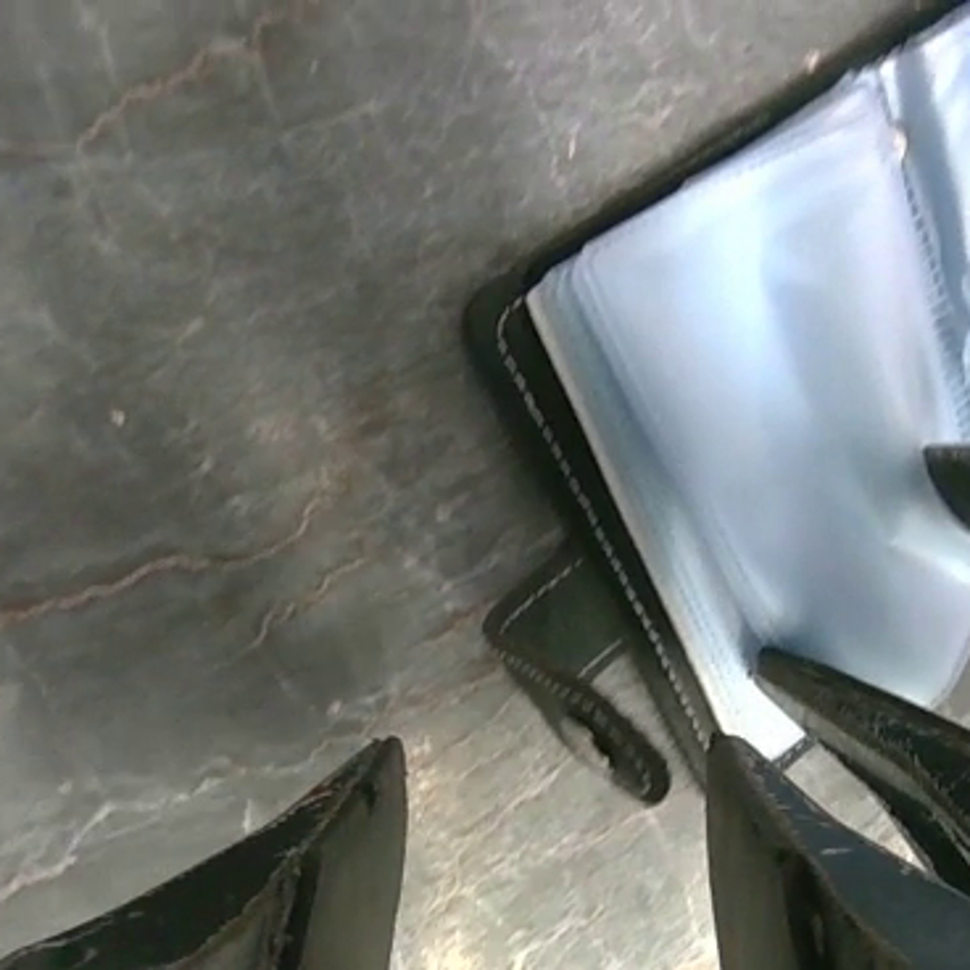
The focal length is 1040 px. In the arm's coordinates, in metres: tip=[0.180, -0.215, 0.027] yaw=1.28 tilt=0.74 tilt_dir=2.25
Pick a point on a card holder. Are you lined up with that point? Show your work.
Card holder: pixel (815, 425)
Where the gripper would land if it went straight down: (497, 730)
Gap right in the image ≈ 0.053 m
Gap up in the image ≈ 0.046 m
Image right, in the arm's axes = (cos(yaw), sin(yaw)) = (cos(1.28), sin(1.28)) = (0.287, 0.958)
Image up, in the arm's axes = (-sin(yaw), cos(yaw)) = (-0.958, 0.287)
Move = gap right × image right + gap up × image up = 0.053 × (0.287, 0.958) + 0.046 × (-0.958, 0.287) = (-0.029, 0.064) m
Goal = tip + move = (0.180, -0.215) + (-0.029, 0.064) = (0.151, -0.151) m
Distance to move = √((-0.029)² + 0.064²) = 0.070 m
Lined up (within 0.02 m)? 0.070 ≥ 0.02, so no
